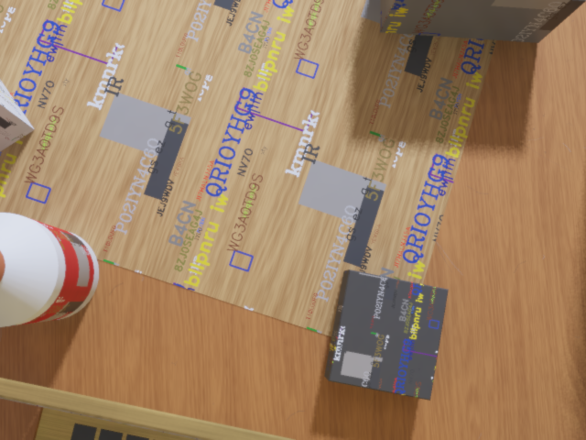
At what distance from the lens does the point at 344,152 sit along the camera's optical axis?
0.509 meters

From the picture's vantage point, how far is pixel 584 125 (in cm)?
52.4

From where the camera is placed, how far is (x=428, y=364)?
1.521ft

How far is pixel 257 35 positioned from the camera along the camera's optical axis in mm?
515

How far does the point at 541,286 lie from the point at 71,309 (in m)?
0.357

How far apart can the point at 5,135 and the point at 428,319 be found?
33.8cm

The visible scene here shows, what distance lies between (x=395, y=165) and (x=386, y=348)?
14.5 centimetres

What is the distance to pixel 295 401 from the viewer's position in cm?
48.5

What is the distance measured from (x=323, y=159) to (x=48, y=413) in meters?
0.277

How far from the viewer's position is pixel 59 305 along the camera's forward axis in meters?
0.417

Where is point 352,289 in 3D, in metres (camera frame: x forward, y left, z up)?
(0.466, -0.043, -0.050)

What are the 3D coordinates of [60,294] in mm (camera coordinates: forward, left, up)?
(402, 145, -47)

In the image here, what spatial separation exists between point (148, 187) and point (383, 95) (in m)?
0.200

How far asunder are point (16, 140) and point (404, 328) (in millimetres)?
325

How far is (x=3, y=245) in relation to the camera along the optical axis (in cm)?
36.2

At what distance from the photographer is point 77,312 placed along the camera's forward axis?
482mm

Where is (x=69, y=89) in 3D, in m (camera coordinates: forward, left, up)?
(0.501, 0.174, 0.102)

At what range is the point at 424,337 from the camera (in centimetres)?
46.6
